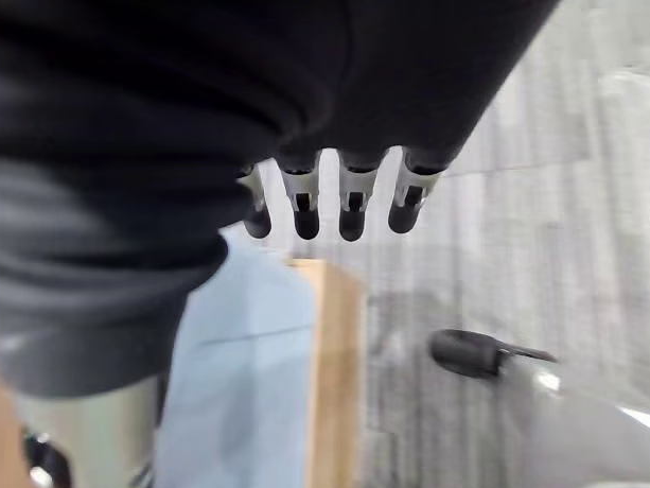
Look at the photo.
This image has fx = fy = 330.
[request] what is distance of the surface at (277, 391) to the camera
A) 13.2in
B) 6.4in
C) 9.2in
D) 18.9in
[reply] A) 13.2in
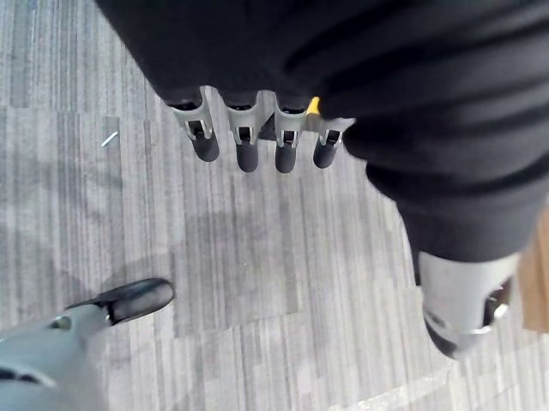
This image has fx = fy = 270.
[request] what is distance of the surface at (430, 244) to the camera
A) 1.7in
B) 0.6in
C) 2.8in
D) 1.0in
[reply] C) 2.8in
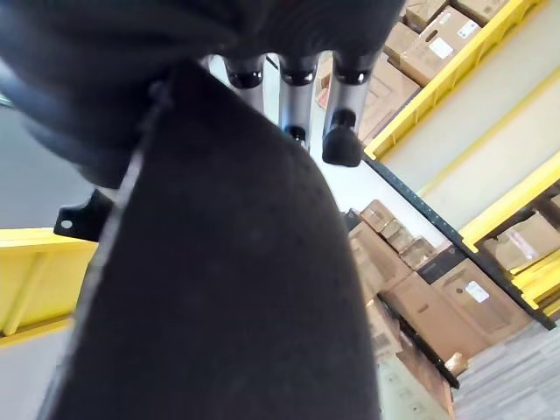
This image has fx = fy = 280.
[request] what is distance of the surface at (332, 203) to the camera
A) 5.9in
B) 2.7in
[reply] B) 2.7in
